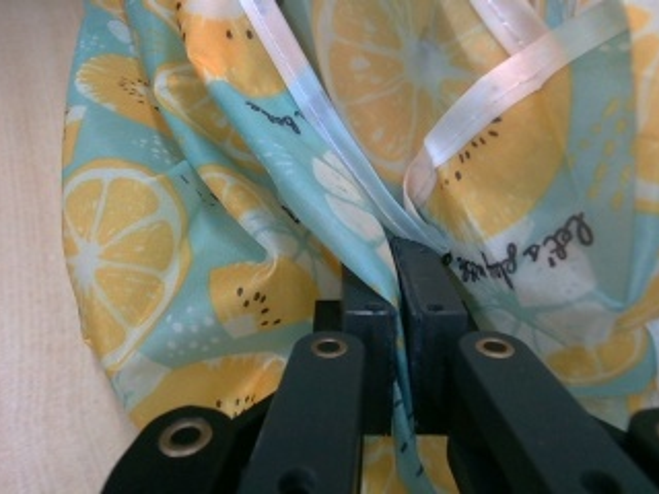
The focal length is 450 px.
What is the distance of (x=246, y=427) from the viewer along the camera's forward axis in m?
0.061

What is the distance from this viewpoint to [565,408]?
5.5 cm

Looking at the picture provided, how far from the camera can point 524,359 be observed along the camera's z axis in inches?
2.59

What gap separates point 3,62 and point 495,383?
0.746 feet

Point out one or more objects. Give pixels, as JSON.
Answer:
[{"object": "cloth", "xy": [217, 155]}, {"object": "white edge tape", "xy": [517, 87]}]

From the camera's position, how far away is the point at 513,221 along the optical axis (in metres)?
0.099

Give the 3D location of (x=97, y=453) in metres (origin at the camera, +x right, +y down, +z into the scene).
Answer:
(-0.059, 0.053, 0.116)

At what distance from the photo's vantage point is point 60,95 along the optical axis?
7.15 inches

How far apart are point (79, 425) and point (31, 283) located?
0.161 feet

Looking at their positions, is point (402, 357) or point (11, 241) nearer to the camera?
point (402, 357)

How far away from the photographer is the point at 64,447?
0.384 ft

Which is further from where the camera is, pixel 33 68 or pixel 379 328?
pixel 33 68

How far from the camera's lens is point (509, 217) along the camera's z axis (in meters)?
0.100

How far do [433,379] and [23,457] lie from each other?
10.8cm

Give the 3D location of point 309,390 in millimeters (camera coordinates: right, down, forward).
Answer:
(-3, 19, 61)

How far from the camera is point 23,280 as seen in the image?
14.1 cm

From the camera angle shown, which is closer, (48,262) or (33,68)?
(48,262)

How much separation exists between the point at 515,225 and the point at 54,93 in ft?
0.597
